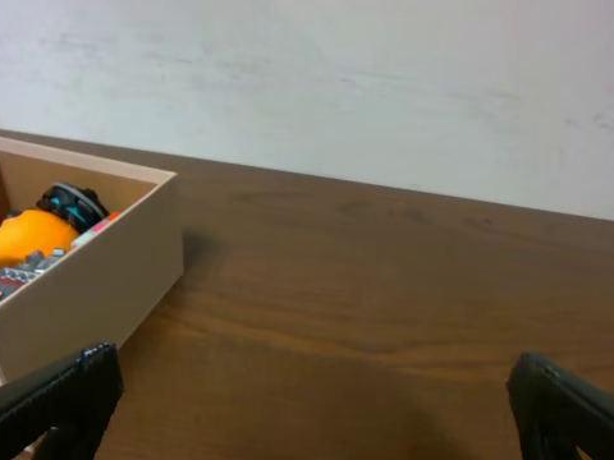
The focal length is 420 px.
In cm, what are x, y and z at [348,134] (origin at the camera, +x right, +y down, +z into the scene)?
(6.0, -13.6, 59.2)

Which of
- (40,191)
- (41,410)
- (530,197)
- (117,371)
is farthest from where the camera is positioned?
(530,197)

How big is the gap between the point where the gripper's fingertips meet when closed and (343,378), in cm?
22.6

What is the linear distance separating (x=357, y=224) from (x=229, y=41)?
29.5 cm

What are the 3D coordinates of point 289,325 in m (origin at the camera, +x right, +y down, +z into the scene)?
(-0.014, 0.080, 0.349)

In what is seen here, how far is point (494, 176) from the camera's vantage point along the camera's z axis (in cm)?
59.4

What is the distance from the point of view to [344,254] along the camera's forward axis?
1.482 ft

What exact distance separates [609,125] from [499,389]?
0.425 m

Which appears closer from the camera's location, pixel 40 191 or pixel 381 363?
pixel 381 363

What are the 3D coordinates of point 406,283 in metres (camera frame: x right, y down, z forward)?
(0.100, 0.053, 0.418)

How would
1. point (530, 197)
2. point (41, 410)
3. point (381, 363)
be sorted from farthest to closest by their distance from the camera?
1. point (530, 197)
2. point (381, 363)
3. point (41, 410)

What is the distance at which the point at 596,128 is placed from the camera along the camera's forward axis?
54.0cm

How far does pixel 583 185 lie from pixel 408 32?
1.088 ft

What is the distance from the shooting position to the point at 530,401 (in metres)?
0.087

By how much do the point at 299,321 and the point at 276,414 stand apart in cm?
9.2

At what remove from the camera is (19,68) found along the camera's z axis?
0.607 m

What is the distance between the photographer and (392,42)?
0.521 meters

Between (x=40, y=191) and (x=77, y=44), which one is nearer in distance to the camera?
(x=40, y=191)

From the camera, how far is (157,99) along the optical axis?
602 mm

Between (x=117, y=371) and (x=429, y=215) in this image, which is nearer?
(x=117, y=371)

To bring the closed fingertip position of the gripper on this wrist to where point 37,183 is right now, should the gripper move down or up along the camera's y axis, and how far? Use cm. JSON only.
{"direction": "up", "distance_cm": 7.7}

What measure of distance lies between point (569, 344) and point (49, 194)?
0.461 meters

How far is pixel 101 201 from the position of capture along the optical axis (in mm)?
367

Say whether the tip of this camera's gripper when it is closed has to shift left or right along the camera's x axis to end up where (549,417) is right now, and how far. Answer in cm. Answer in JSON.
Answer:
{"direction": "right", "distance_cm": 4.7}

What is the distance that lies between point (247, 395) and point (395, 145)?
41.8cm

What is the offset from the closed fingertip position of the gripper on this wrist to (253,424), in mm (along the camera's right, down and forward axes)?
(-35, 91, 173)

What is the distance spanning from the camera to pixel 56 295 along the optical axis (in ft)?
0.752
